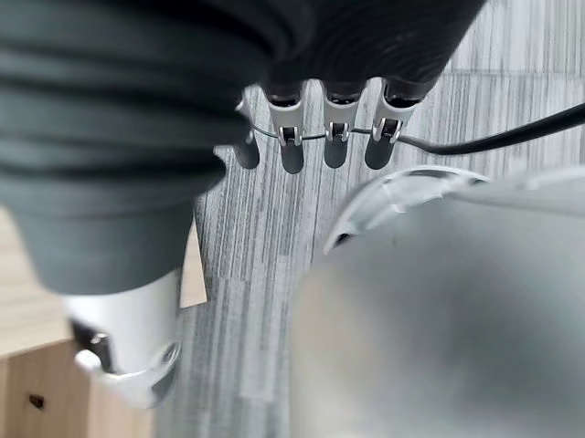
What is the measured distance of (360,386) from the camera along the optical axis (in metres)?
0.132

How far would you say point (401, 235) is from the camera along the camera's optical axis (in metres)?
0.118

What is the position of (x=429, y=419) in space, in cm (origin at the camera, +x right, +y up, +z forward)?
(5.9, -7.3, 11.3)

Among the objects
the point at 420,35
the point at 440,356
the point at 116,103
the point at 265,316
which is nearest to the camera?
the point at 116,103

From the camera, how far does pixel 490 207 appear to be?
10.9cm

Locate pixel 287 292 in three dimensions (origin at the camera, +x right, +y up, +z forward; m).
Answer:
(0.023, -0.131, 0.631)

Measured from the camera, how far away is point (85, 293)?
6.3 centimetres

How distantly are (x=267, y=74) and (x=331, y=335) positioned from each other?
0.423 ft

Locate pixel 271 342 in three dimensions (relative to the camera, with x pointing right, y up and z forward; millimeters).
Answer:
(-13, -239, 630)

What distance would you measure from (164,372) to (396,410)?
0.095 m

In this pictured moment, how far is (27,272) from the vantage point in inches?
13.39

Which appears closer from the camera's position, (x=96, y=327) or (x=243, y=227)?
(x=96, y=327)

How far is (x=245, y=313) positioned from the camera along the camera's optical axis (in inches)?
25.36

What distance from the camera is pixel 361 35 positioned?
6.4cm

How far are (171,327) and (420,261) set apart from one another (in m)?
0.092

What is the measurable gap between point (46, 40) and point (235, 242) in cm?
62.7

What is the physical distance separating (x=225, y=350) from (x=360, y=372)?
1.867 feet

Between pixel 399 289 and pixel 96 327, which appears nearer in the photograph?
pixel 96 327

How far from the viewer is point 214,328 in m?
0.654

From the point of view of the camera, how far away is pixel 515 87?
578 mm

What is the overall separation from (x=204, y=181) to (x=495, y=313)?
0.090m

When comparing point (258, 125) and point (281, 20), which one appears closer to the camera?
point (281, 20)

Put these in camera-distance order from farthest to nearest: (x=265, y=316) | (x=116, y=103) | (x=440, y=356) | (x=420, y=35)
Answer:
(x=265, y=316), (x=440, y=356), (x=420, y=35), (x=116, y=103)
